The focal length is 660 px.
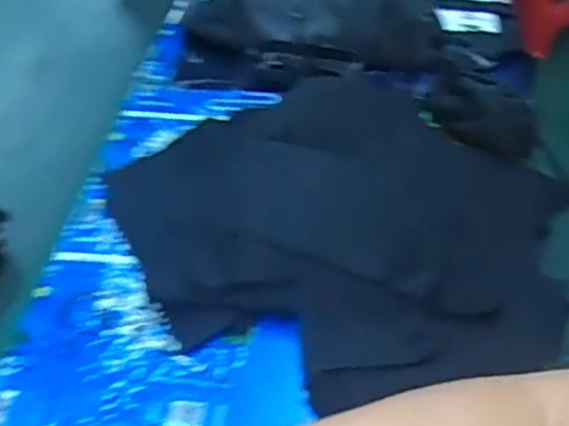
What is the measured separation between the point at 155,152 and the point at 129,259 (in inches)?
4.71

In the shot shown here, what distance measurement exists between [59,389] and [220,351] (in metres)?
0.107

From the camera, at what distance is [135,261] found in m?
0.513

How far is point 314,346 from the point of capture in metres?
0.447

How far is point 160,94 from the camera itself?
2.098 feet

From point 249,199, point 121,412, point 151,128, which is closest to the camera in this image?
point 121,412

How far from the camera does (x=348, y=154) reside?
49.0 cm

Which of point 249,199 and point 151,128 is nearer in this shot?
point 249,199

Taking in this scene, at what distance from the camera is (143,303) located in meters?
0.488

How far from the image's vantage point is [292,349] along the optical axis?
1.482 ft

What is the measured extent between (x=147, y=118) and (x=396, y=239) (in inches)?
11.24

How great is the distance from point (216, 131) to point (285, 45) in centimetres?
14.3

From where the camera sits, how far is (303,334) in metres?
0.455

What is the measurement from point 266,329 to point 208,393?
0.057 metres

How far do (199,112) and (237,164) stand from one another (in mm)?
136

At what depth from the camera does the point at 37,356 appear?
1.513 ft

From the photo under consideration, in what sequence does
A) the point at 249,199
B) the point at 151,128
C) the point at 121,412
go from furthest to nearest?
the point at 151,128
the point at 249,199
the point at 121,412

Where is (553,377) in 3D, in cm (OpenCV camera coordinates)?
(12.9, 7.9, 31.9)

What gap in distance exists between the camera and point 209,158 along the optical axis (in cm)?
53.5

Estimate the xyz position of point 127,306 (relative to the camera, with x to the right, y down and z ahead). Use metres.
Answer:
(-0.114, 0.068, 0.487)

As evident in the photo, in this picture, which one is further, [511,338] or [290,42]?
[290,42]

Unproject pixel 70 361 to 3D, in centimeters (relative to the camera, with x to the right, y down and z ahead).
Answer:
(-14.5, 10.1, 45.8)
